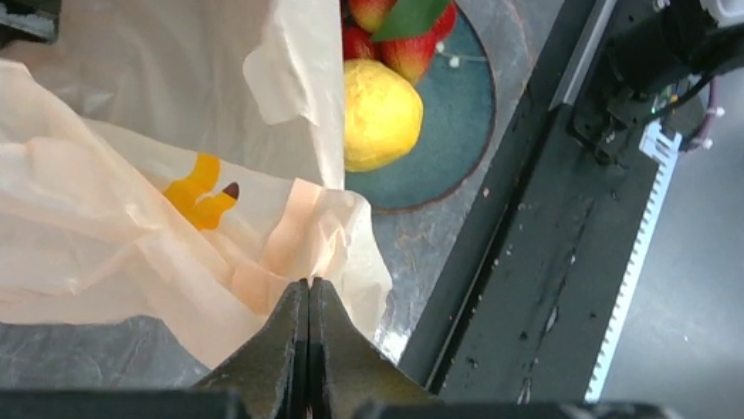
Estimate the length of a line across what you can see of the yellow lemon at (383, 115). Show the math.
Physical size ≈ 6.4 cm
Opposite edges: (383, 64), (384, 164)
Size in the image = √((384 − 383)² + (164 − 64)²) = 100 px
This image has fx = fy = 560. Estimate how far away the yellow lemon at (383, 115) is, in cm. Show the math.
Distance from the camera = focal length × physical size / size in the image = 560 × 6.4 / 100 = 35.8 cm
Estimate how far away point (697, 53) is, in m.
0.423
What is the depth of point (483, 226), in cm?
45.6
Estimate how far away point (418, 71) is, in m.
0.377
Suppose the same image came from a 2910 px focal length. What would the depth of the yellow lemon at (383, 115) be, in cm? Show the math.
Distance from the camera = focal length × physical size / size in the image = 2910 × 6.4 / 100 = 186.2 cm
